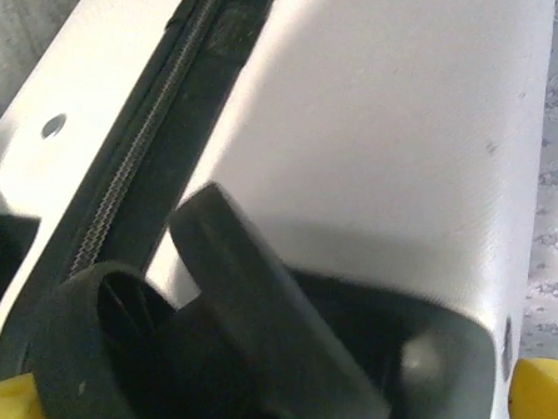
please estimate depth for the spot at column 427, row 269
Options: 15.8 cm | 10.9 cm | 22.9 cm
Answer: 10.9 cm
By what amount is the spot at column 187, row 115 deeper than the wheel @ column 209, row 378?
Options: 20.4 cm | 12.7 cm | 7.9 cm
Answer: 7.9 cm
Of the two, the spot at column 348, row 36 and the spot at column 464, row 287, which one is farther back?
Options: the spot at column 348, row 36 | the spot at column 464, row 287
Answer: the spot at column 348, row 36
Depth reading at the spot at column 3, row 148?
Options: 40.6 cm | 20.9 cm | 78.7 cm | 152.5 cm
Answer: 20.9 cm
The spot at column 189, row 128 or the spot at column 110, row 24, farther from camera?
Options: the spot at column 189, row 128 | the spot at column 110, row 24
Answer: the spot at column 110, row 24
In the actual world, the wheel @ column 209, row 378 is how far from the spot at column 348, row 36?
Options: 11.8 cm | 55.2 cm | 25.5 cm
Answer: 11.8 cm
